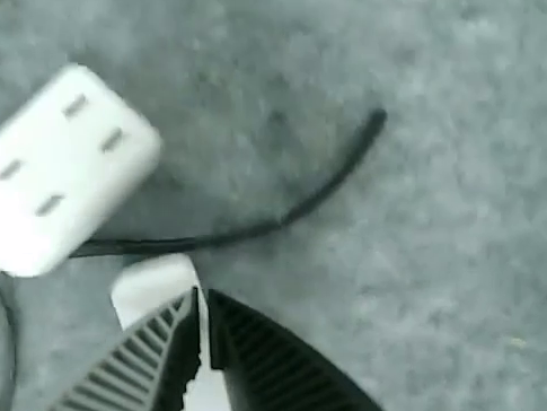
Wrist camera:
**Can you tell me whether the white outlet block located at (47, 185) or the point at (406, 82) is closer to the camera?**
Of the white outlet block located at (47, 185) and the point at (406, 82), the lower depth value goes to the white outlet block located at (47, 185).

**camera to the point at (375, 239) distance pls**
In this image, the depth of the point at (375, 239) is roughly 140mm.

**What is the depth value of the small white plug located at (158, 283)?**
From the lens, the small white plug located at (158, 283) is about 127mm away.

